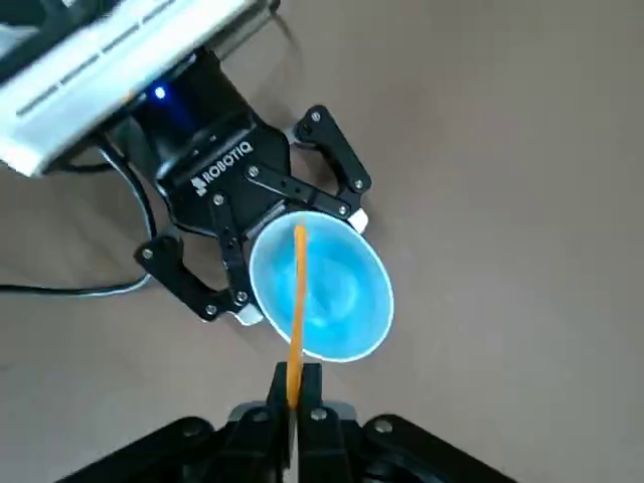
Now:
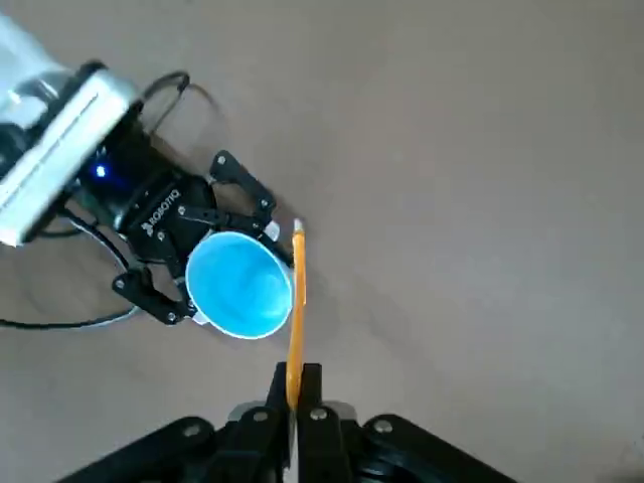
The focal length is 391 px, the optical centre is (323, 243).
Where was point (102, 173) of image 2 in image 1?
[161, 97]
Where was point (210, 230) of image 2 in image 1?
[280, 206]
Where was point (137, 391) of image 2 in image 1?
[124, 390]
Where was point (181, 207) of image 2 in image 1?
[253, 168]
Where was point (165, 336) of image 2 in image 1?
[177, 322]
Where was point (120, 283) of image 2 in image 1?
[148, 252]
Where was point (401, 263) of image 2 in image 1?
[482, 286]
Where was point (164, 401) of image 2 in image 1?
[158, 407]
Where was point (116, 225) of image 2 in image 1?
[159, 175]
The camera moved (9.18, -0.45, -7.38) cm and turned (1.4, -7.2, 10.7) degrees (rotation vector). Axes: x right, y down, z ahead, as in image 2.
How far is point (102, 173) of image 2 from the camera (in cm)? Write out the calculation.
Match in image 1: (161, 97)
Lens distortion: small
With the camera's turn undone = (161, 97) rotated by (-1.4, 7.2, -10.7) degrees = (195, 140)
Shift in x = 195 − 102 = 93 px
Pixels from centre = 195 − 323 = -128 px
Depth = (focal length × move right − pixels from centre × move ahead) ÷ shift = (391 × 9.18 − (-128) × (-7.38)) ÷ 93 = (3589.38 − 944.64) ÷ 93 = 2644.74 ÷ 93 = 28.4 cm
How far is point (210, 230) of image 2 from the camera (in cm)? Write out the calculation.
Match in image 1: (280, 206)
Lens distortion: small
With the camera's turn undone = (280, 206) rotated by (-1.4, 7.2, -10.7) degrees = (324, 220)
Shift in x = 324 − 210 = 114 px
Pixels from centre = 324 − 323 = 1 px
Depth = (focal length × move right − pixels from centre × move ahead) ÷ shift = (391 × 9.18 − 1 × (-7.38)) ÷ 114 = (3589.38 − (-7.38)) ÷ 114 = 3596.76 ÷ 114 = 31.6 cm
